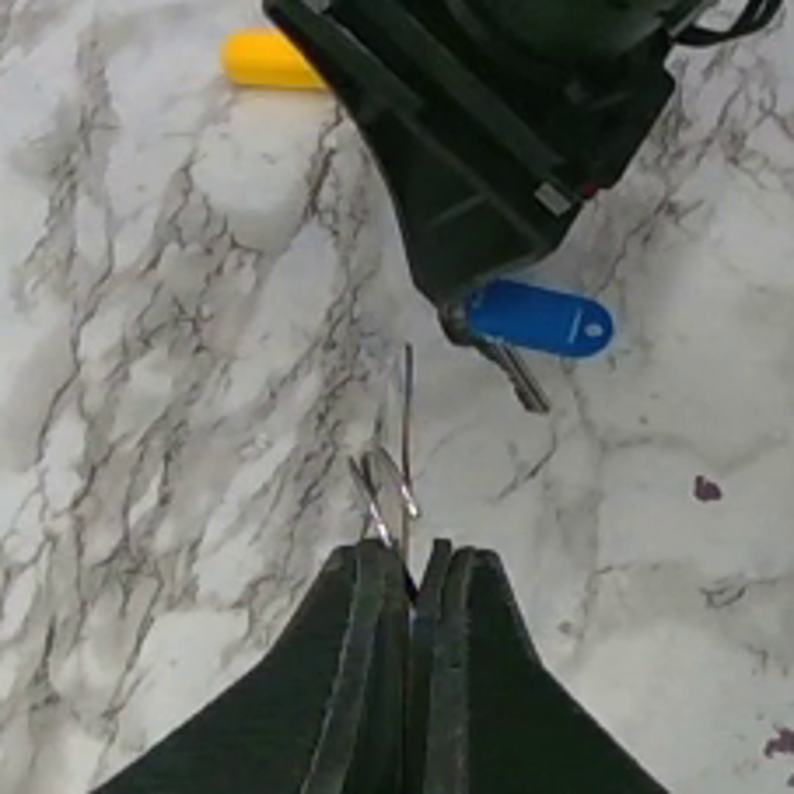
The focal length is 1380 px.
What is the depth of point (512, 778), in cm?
8.3
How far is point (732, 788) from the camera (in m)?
0.373
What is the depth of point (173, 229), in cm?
47.7
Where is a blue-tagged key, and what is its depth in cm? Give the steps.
Pixel: (515, 313)
Edge pixels: (465, 302), (611, 336)
Apparent span = √((611 - 465)² + (336 - 302)²) = 150 px
True span ≈ 4.8 cm
Distance from the camera = focal length × true span / apparent span = 1380 × 4.8 / 150 = 44.2 cm
